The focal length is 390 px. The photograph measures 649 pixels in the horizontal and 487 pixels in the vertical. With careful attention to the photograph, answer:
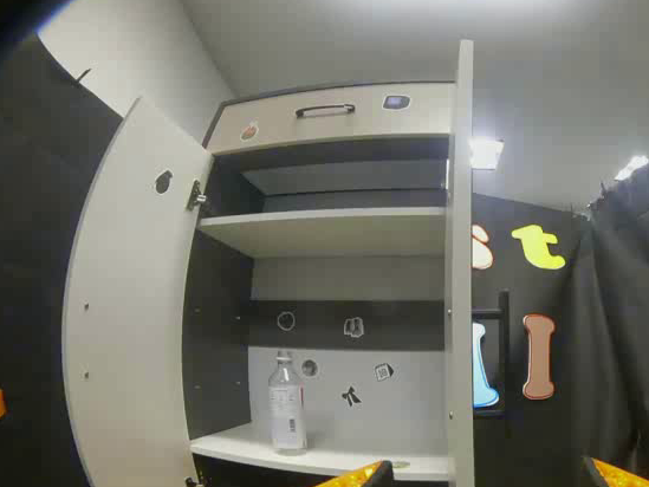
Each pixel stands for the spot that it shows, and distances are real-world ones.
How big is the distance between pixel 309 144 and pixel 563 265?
3.806 feet

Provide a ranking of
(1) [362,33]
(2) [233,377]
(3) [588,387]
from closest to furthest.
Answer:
1. (2) [233,377]
2. (3) [588,387]
3. (1) [362,33]

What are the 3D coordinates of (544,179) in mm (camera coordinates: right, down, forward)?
(1415, -547, 2187)

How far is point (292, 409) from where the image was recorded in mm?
591

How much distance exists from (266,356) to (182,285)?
32.0 cm

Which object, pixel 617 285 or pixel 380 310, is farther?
pixel 617 285

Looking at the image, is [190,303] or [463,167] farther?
[190,303]

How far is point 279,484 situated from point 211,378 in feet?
1.043

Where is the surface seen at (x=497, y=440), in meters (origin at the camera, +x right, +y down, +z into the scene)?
(0.510, 0.723, 0.961)

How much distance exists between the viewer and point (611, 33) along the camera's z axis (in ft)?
4.247

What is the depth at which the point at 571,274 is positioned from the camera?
1243 millimetres

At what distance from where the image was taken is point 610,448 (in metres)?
0.829

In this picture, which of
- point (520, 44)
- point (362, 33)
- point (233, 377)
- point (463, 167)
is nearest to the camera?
point (463, 167)

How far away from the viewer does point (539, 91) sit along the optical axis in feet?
6.294

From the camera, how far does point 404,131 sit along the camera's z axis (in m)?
0.650

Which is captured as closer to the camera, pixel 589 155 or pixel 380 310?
pixel 380 310

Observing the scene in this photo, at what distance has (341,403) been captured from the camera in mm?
784

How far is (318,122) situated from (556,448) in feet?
4.356

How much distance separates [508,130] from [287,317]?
7.154 feet

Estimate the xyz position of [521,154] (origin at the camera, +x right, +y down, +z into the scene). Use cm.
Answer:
(126.4, -73.9, 224.6)

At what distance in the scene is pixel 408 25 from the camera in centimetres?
181.3

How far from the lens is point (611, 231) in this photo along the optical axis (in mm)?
1211

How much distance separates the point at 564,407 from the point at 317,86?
1.350 m
